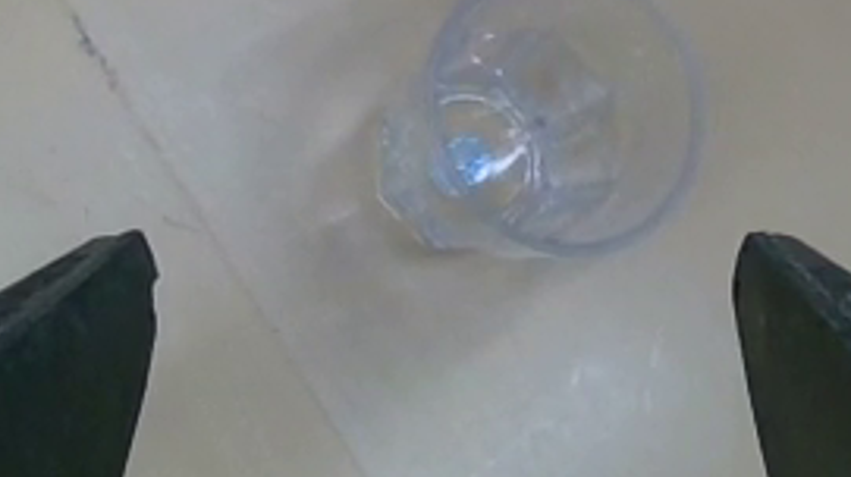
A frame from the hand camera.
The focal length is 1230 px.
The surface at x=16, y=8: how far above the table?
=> 0 millimetres.
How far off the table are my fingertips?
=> 158 millimetres.
